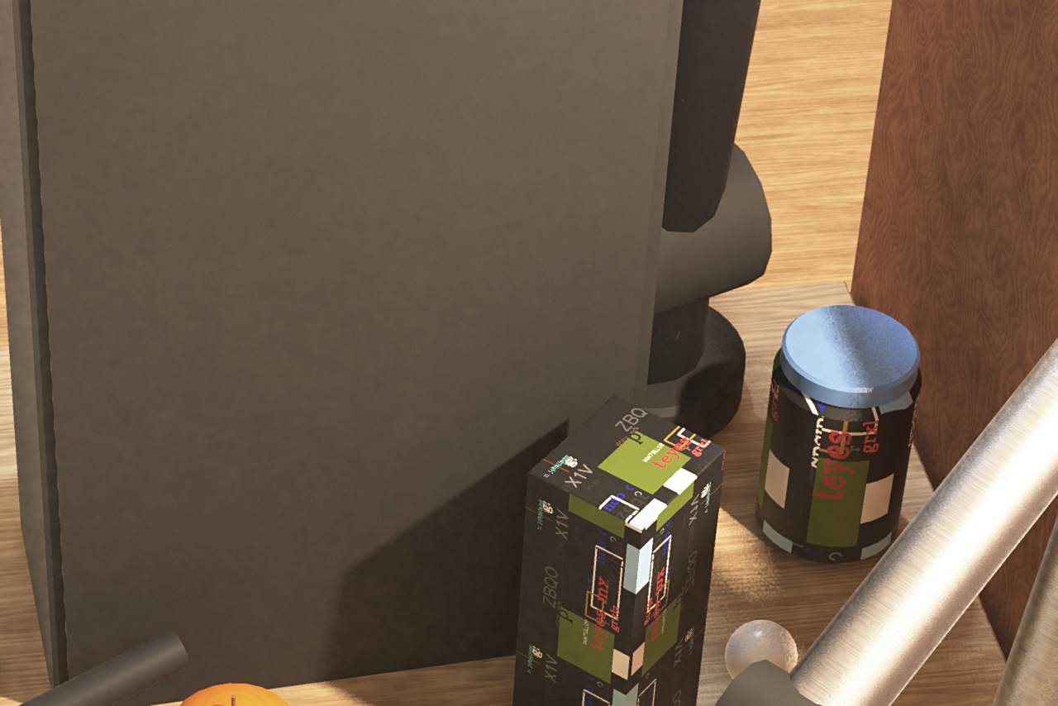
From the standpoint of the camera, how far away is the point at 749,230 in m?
1.87

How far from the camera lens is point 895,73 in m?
1.95

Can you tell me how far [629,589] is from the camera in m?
1.60

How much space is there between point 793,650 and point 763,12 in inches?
80.24

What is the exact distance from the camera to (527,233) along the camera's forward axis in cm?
160.0

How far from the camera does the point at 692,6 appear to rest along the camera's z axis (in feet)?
5.69

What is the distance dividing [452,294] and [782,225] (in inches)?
71.48

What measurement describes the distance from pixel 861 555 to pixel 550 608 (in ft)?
0.89

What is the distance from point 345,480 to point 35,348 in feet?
0.62

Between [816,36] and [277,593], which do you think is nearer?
[277,593]

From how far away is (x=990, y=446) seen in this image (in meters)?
1.38

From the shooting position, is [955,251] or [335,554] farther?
[955,251]

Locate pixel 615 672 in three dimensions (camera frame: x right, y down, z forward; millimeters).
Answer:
(44, 163, 1644)

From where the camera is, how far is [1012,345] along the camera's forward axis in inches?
69.90

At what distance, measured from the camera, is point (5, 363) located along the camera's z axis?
196.1cm

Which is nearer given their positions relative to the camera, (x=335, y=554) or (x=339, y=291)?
(x=339, y=291)

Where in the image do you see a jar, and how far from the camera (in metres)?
(838, 434), 1.790 metres

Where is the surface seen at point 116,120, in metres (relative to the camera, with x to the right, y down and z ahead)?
(-0.191, -0.108, 1.498)
